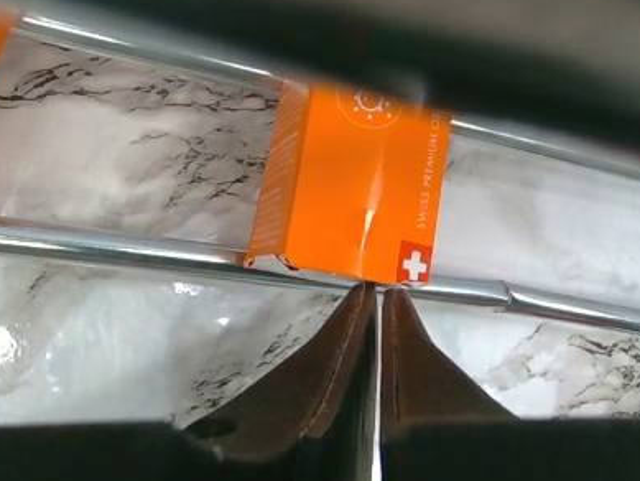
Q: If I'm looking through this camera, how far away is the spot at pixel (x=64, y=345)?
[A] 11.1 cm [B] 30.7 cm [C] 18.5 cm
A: C
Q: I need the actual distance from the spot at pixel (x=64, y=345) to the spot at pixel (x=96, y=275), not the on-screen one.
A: 2.0 cm
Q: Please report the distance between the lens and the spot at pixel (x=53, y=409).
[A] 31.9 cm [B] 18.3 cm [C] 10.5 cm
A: B
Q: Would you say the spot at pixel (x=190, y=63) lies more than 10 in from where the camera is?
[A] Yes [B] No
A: B
